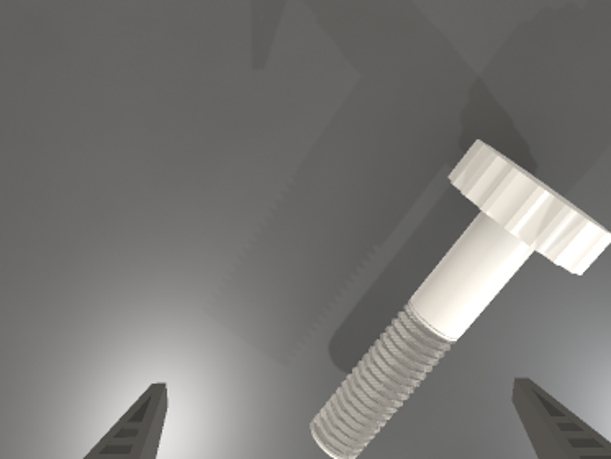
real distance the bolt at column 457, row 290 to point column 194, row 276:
0.091 metres
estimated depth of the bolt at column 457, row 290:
0.198 metres
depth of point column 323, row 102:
0.209 metres
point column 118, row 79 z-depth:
0.205 metres
